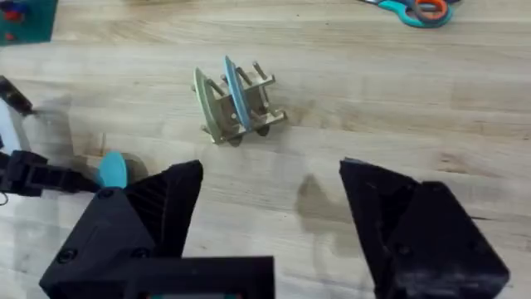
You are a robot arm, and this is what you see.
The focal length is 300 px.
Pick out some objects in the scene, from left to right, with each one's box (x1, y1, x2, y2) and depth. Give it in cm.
green board: [0, 0, 57, 46], 65.5 cm
green plate: [194, 68, 222, 144], 42.4 cm
blue plate: [225, 56, 251, 130], 40.0 cm

